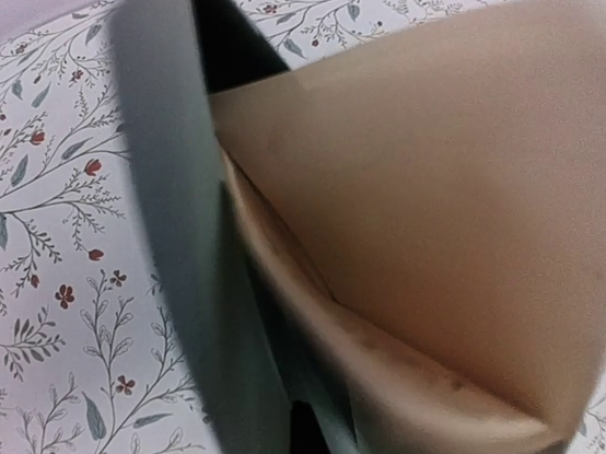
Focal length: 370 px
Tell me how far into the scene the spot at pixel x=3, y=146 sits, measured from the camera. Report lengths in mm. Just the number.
263
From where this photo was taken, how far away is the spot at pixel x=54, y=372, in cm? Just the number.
21.2
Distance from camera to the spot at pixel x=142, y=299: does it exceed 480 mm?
No
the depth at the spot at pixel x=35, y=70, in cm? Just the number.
29.3
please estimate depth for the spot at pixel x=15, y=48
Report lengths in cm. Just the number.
30.2
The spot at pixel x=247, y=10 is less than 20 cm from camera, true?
No
